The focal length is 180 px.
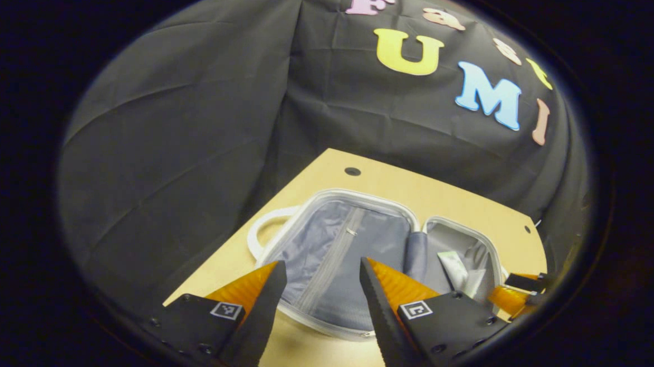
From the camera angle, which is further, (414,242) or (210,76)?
(210,76)

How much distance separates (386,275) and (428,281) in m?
0.257

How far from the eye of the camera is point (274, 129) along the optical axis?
112.5cm

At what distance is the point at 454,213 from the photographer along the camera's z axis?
0.499 meters

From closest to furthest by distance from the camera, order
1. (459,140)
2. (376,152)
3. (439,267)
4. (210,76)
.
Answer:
(439,267), (210,76), (459,140), (376,152)

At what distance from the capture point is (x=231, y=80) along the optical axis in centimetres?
61.6

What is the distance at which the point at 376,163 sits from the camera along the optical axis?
76.0 cm

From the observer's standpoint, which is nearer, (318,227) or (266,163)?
(318,227)

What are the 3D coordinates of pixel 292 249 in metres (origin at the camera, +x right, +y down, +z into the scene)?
(-0.058, 0.129, 0.285)

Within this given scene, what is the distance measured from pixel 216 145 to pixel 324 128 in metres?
0.622

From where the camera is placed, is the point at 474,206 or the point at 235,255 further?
the point at 474,206

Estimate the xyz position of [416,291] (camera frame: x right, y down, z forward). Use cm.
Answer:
(5.6, 7.4, 8.0)

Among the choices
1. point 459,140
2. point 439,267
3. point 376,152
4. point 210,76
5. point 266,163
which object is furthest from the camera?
point 266,163

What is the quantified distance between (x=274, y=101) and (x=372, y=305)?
1.157 metres

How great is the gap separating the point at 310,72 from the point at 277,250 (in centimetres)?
106.6

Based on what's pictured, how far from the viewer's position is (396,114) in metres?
0.805

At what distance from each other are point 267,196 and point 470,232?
123.9cm

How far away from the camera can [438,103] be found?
67.5 centimetres

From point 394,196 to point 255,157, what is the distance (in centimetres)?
83.3

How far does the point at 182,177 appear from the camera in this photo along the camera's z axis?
1.894 feet

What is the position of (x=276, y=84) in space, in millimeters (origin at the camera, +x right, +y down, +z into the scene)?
(-304, -690, 905)

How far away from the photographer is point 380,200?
391 millimetres

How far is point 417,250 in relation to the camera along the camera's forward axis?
270 mm
